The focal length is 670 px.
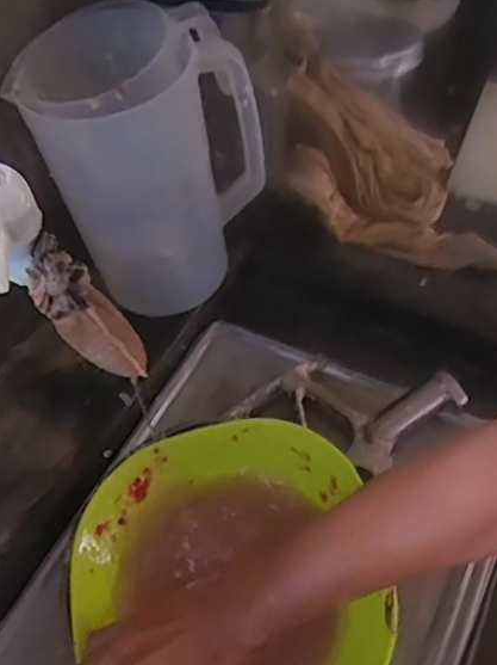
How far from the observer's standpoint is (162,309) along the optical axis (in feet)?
2.249

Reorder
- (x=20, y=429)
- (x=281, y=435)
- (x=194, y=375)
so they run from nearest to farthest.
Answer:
(x=281, y=435) → (x=20, y=429) → (x=194, y=375)

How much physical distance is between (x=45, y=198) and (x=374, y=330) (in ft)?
1.211

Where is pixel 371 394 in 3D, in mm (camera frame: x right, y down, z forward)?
(123, 62, 674)

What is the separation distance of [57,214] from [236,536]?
336 millimetres

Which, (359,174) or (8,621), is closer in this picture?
(8,621)

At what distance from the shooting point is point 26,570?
0.590 metres

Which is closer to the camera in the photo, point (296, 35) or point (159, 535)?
point (159, 535)

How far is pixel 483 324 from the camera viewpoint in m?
0.681

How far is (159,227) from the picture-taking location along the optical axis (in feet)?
1.995

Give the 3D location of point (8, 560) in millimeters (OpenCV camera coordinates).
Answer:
(-206, 196, 584)

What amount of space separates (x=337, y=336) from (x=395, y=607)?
1.232ft

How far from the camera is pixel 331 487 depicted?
0.527 metres

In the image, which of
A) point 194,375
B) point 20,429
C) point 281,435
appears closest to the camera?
point 281,435

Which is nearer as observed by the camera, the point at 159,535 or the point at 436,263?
the point at 159,535

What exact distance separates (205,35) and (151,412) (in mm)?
350

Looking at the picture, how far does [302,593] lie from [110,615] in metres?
0.182

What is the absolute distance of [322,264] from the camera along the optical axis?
2.383 ft

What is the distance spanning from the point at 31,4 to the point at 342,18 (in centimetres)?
49.1

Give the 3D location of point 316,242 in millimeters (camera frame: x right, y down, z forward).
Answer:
(72, -94, 709)

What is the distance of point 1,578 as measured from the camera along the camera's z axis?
57.7 centimetres

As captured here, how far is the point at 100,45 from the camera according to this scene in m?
0.604

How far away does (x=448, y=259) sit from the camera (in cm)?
70.7
